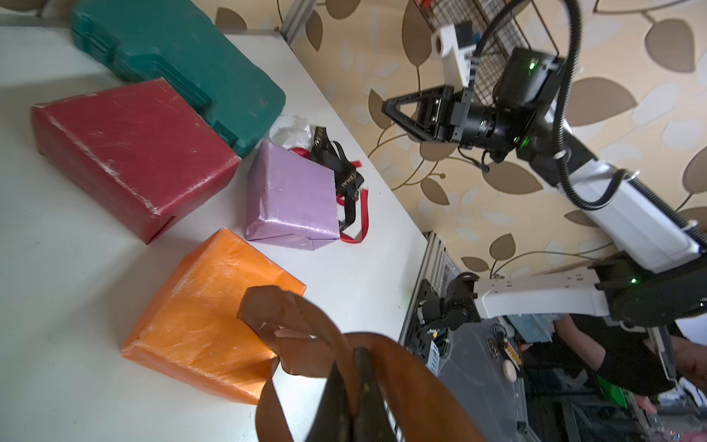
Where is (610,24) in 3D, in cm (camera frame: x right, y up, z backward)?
(49.9, 35.7, -47.7)

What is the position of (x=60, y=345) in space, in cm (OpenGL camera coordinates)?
(-27.0, -10.7, -22.7)

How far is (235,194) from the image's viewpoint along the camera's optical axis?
402mm

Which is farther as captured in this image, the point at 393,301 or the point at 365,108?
the point at 365,108

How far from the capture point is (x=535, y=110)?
13.73 inches

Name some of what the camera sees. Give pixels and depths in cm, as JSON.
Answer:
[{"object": "cluttered workbench", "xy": [471, 367], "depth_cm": 66.9}]

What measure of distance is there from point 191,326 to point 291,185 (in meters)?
0.22

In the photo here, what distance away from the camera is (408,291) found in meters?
0.62

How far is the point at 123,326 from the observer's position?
0.26m

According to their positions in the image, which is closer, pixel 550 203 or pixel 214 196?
pixel 214 196

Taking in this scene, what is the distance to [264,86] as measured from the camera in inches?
18.39

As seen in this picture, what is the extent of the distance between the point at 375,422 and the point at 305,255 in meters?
0.40

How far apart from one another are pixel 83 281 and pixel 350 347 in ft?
1.05

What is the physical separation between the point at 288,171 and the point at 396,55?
48.3 centimetres

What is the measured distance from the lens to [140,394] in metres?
0.25

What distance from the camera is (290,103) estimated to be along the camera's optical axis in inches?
23.36

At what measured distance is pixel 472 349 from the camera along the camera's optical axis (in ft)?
2.32
